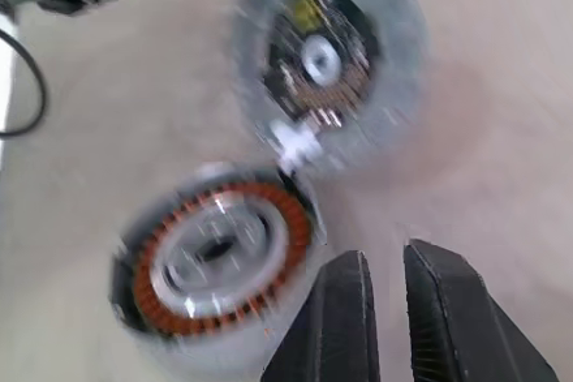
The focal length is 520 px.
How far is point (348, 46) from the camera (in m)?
0.20
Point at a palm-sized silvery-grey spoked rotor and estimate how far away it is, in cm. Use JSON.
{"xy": [328, 28], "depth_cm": 20.4}
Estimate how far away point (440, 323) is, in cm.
7.0
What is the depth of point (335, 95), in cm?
20.8
